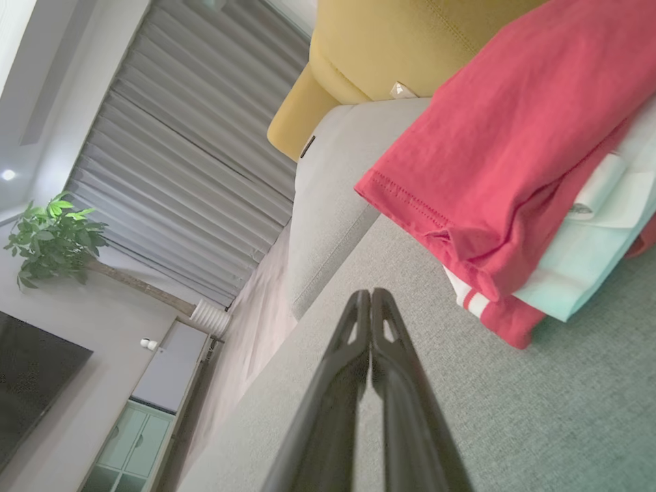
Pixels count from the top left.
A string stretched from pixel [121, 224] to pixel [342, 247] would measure 13.3 ft.
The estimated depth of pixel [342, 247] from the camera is 2.2 ft.
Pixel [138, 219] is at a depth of 13.0 ft.
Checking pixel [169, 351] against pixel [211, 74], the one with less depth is pixel [169, 351].
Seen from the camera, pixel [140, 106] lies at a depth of 11.7 ft.
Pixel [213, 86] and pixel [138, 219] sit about 5.4 ft from each other.
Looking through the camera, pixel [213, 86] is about 11.6 ft away.
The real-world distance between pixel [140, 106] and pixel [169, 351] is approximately 7.9 ft.
